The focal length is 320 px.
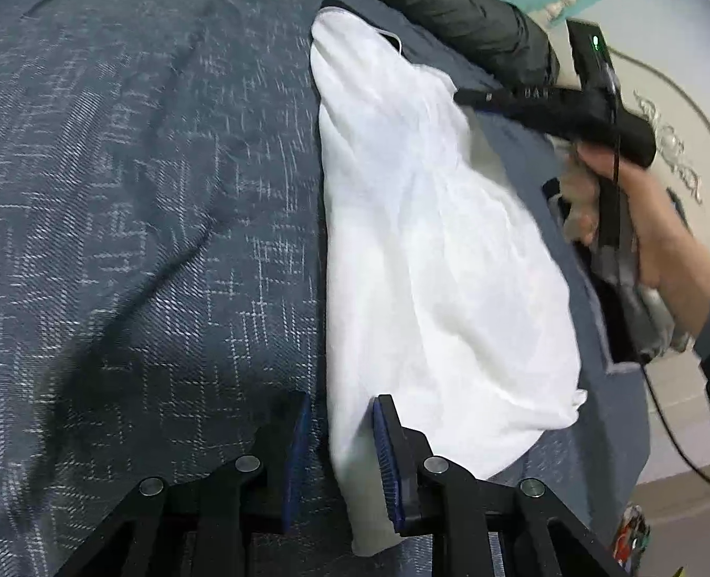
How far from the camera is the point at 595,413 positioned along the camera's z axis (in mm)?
299

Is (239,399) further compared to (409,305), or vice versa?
(409,305)

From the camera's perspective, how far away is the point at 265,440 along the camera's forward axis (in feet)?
0.280

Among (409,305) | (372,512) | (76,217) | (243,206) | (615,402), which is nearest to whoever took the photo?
(76,217)

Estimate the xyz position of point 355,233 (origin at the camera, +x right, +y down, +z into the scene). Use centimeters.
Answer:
(0.0, -2.5, 14.6)

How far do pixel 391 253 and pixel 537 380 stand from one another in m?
0.148

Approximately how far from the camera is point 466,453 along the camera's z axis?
143 mm

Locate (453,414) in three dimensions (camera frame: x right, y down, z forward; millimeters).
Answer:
(50, 63, 149)

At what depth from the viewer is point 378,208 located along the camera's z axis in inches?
6.31

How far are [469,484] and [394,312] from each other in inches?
3.47

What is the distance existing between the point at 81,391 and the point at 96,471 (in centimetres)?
2.5

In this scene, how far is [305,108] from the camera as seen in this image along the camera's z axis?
0.175m

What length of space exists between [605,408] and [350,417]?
17.17 inches

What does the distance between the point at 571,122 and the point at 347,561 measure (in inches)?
13.09

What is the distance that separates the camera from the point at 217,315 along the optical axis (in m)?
0.107

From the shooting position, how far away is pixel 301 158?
157mm

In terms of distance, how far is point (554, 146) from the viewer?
84.9cm

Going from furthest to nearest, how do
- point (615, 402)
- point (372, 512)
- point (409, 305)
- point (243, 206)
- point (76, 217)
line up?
1. point (615, 402)
2. point (409, 305)
3. point (243, 206)
4. point (372, 512)
5. point (76, 217)

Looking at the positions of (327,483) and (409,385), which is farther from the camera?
(409,385)

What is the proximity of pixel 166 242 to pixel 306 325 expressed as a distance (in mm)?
63

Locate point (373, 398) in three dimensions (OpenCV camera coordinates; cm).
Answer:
(0.8, 4.4, 12.3)

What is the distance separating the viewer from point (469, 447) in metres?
0.147
